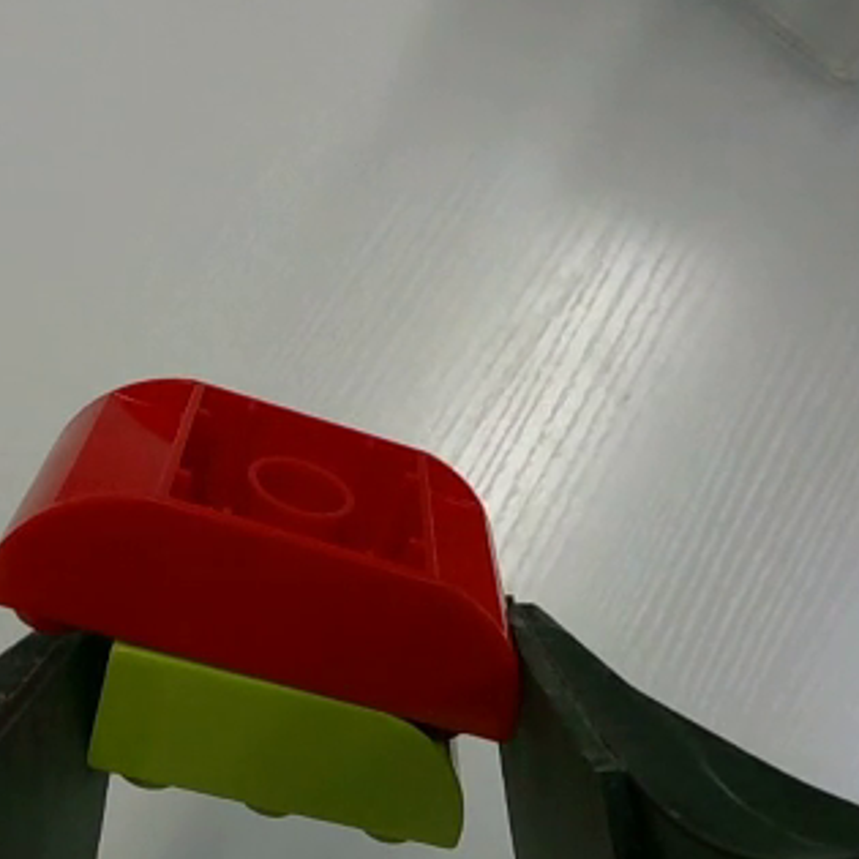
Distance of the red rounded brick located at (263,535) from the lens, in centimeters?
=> 11.5 cm from the camera.
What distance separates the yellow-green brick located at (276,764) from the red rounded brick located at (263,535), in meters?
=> 0.032 m
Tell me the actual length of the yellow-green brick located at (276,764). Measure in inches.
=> It's about 1.8 in long.
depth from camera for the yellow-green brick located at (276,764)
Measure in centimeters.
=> 13.0 cm, roughly.
